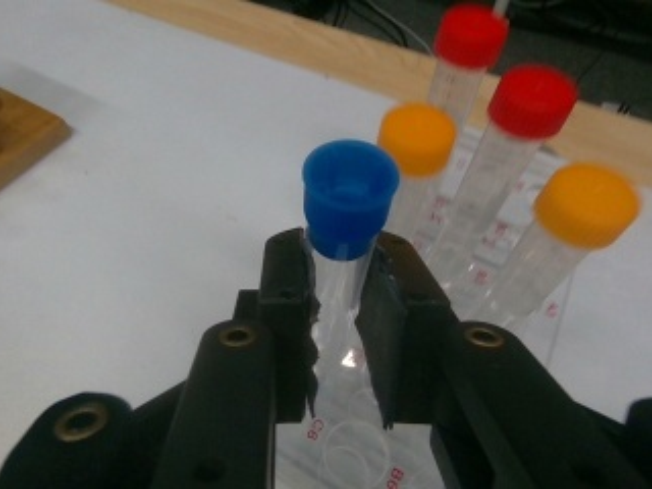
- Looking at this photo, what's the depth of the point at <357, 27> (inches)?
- About 60.6 inches.
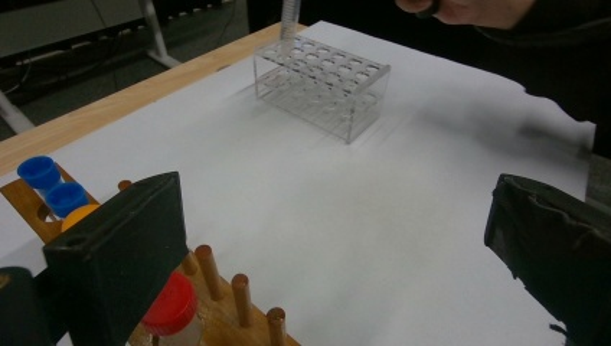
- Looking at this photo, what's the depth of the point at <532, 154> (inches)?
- About 14.9 inches.
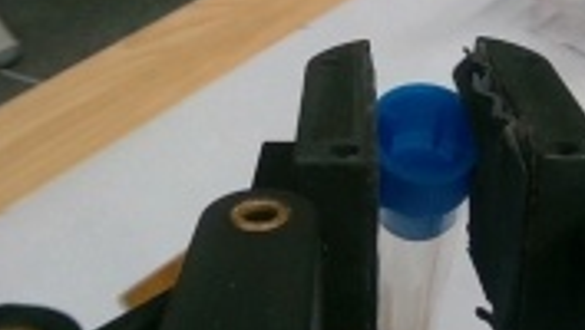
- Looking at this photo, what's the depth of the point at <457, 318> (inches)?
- About 12.4 inches.
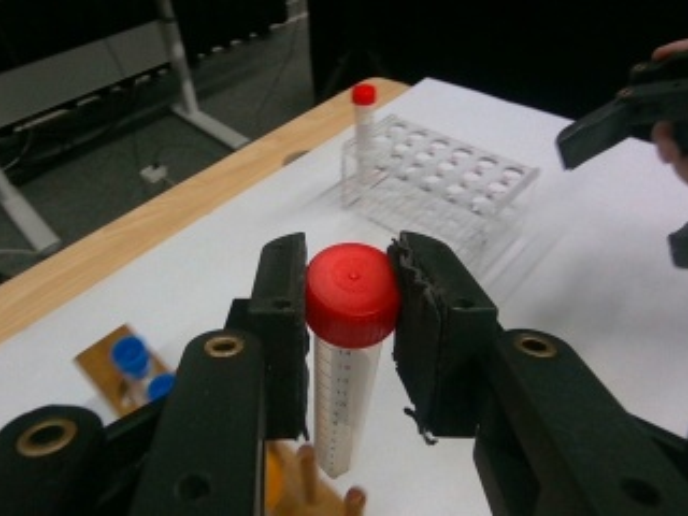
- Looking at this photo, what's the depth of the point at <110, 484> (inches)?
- About 2.3 inches.
